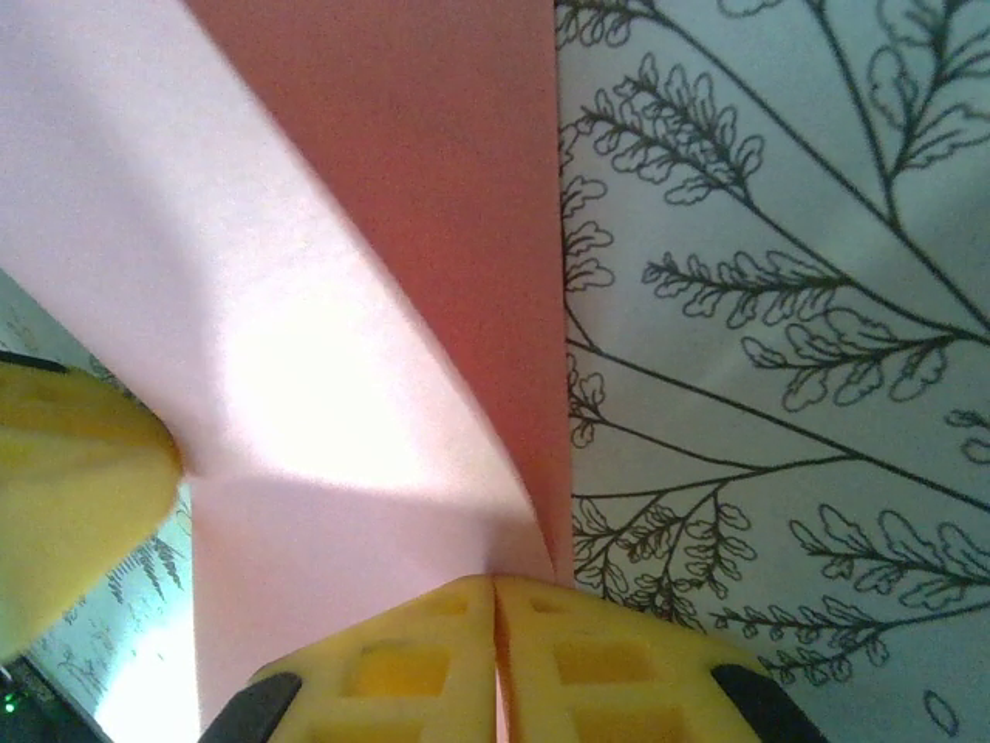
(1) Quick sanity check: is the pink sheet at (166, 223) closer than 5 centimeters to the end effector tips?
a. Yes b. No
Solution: b.
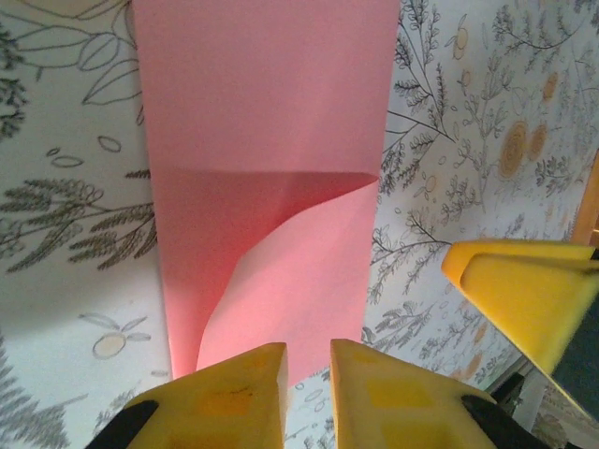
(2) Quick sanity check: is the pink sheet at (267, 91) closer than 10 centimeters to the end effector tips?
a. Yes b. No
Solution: a.
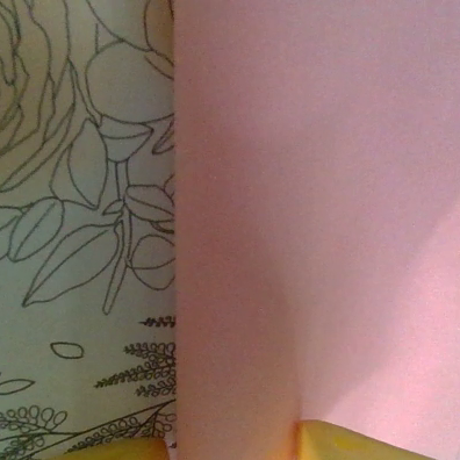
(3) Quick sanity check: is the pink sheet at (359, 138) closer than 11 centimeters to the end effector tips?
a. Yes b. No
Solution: a.
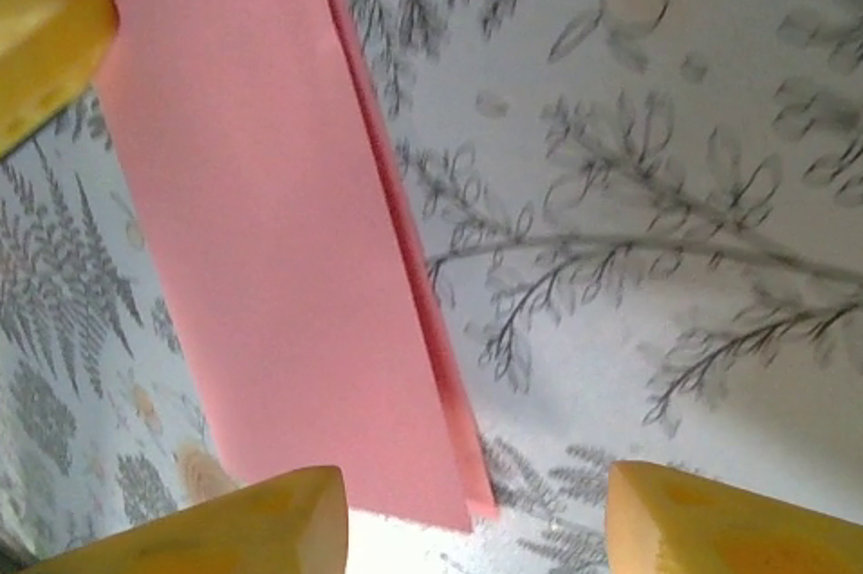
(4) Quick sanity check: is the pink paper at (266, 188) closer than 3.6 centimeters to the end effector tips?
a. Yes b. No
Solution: b.
